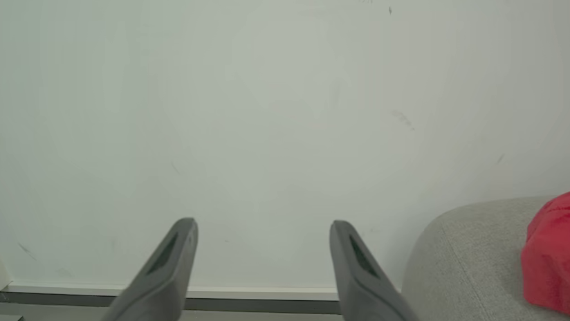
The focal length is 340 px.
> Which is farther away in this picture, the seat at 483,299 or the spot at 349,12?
The spot at 349,12 is further away.
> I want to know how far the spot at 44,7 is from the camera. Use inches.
It's about 23.5 inches away.
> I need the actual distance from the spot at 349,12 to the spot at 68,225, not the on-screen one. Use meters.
Roughly 0.733 meters.
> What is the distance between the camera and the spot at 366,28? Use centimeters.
The spot at 366,28 sits about 54.4 centimeters away.
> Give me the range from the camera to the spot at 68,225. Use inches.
The camera is 29.5 inches from the spot at 68,225.
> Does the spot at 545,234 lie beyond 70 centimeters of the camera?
no
